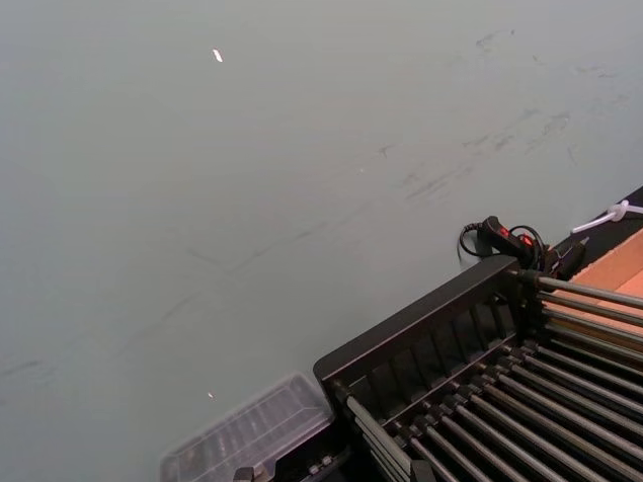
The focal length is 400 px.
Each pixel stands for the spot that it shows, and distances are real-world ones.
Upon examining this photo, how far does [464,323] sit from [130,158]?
0.36 meters

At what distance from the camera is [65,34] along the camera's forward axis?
0.32 meters

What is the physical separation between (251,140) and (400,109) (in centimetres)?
16.4

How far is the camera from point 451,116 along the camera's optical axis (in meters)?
0.46

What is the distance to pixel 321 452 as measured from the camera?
0.39 m

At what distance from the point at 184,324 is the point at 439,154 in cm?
33.7

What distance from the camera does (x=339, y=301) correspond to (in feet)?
1.51

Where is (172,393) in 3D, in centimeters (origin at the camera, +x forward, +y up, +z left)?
(42.3, -16.1, 15.7)

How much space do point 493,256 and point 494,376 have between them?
0.419 ft

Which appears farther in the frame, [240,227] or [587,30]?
[587,30]

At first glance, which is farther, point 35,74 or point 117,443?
point 117,443

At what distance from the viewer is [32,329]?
37.1cm

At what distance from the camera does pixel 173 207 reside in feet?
1.24

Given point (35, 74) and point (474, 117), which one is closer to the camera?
point (35, 74)

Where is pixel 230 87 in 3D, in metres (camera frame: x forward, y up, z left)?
(0.361, 0.138, 0.082)

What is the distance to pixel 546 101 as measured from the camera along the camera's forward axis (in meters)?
0.50

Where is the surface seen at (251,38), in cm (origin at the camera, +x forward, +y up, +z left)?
(35.2, 17.8, 6.2)

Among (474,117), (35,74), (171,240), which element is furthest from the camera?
(474,117)

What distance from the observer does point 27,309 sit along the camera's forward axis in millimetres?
366

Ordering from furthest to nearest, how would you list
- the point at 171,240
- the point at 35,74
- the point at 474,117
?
the point at 474,117, the point at 171,240, the point at 35,74

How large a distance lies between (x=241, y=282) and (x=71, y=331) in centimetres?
16.5

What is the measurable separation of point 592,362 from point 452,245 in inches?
7.64

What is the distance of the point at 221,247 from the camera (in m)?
0.40
